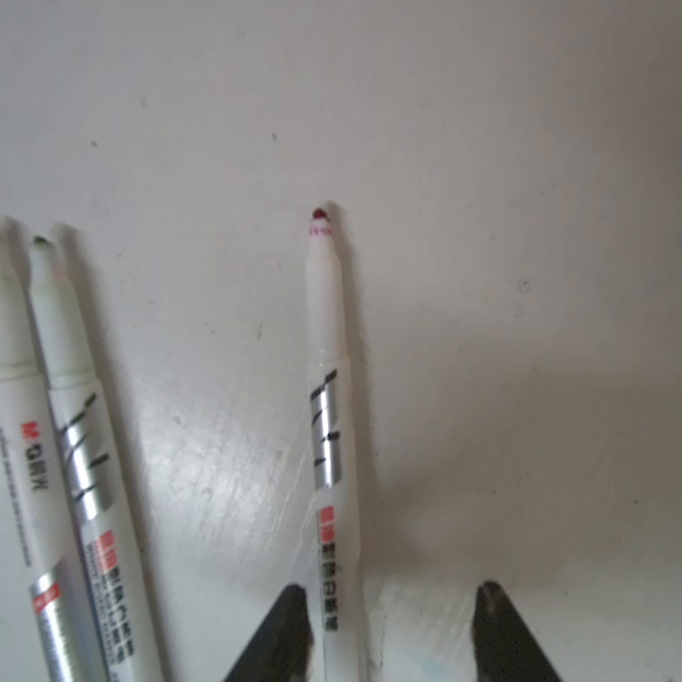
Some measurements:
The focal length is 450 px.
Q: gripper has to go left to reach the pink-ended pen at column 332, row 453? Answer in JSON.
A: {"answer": true}
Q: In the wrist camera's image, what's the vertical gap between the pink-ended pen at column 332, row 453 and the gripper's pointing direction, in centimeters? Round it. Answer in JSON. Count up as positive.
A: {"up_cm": 2}
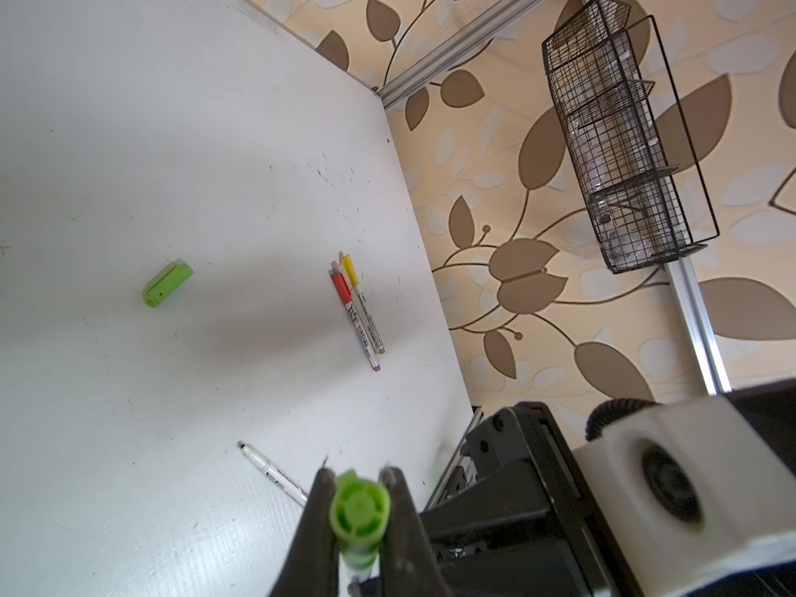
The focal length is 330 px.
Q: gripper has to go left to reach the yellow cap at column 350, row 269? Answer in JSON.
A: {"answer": true}
